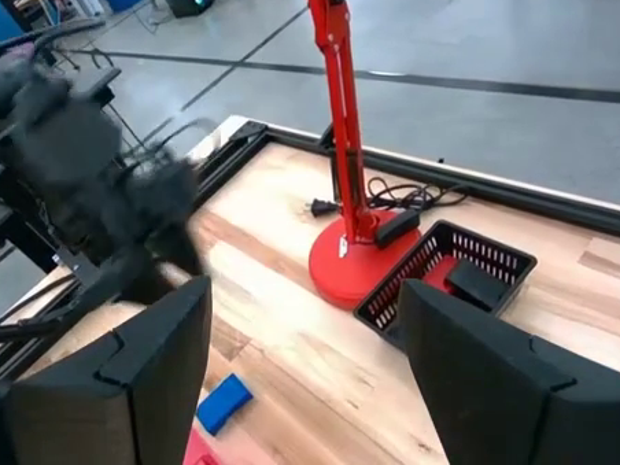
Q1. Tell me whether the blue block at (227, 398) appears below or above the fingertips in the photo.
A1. below

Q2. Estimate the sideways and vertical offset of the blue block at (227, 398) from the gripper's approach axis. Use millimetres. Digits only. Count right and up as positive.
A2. (-55, -309)

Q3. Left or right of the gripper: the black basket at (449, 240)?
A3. right

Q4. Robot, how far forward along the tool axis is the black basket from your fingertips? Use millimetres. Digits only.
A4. 374

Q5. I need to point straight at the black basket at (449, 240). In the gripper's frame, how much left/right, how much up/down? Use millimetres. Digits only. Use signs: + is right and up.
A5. (199, -145)

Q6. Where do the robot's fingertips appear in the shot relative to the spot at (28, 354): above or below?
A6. above

